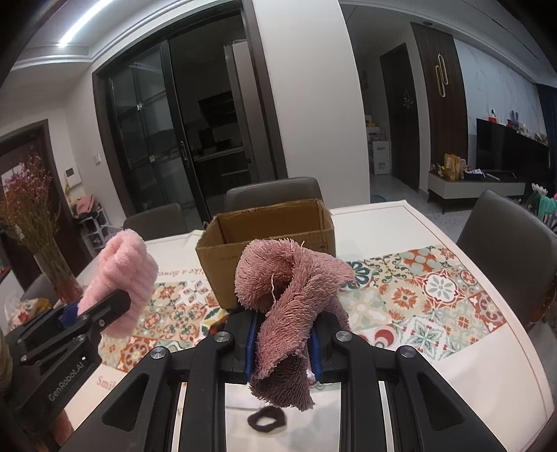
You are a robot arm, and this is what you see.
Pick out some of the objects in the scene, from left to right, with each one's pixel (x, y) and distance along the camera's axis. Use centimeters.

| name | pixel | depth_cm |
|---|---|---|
| dark gray chair | [168, 220] | 81.6 |
| brown cardboard box | [219, 250] | 33.8 |
| dark gray chair | [270, 193] | 78.4 |
| black hair tie | [277, 413] | 21.5 |
| white storage box | [381, 153] | 313.8 |

